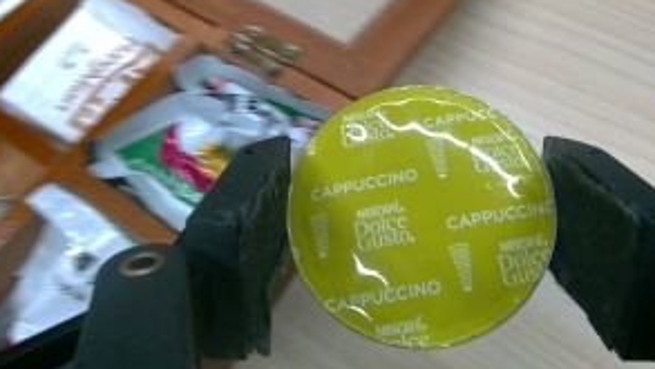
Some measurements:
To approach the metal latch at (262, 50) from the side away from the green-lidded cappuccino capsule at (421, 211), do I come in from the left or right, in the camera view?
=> left
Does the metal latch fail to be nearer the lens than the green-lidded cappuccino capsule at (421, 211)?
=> yes
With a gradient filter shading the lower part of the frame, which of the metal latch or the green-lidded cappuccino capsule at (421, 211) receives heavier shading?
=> the green-lidded cappuccino capsule
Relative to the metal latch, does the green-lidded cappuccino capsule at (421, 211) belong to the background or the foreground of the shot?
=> the foreground
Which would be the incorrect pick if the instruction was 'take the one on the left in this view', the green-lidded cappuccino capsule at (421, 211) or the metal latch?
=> the green-lidded cappuccino capsule
